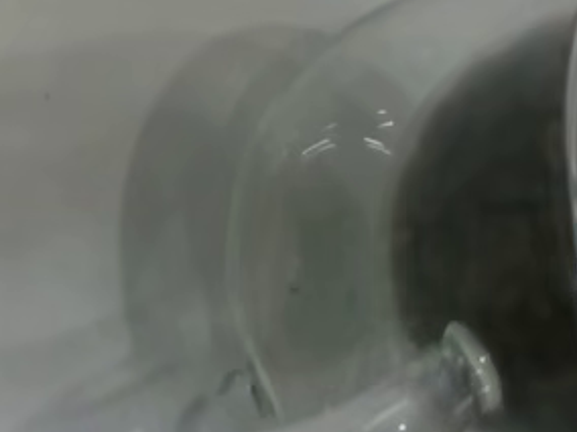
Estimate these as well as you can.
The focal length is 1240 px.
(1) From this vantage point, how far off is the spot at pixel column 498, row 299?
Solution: Around 17.3 cm
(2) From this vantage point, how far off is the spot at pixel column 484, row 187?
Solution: Around 17.9 cm
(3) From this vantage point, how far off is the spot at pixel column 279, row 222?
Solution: Around 22.9 cm
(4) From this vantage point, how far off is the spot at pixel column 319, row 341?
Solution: Around 22.5 cm
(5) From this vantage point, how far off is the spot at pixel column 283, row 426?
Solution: Around 22.1 cm
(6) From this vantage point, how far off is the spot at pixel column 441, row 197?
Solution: Around 18.8 cm
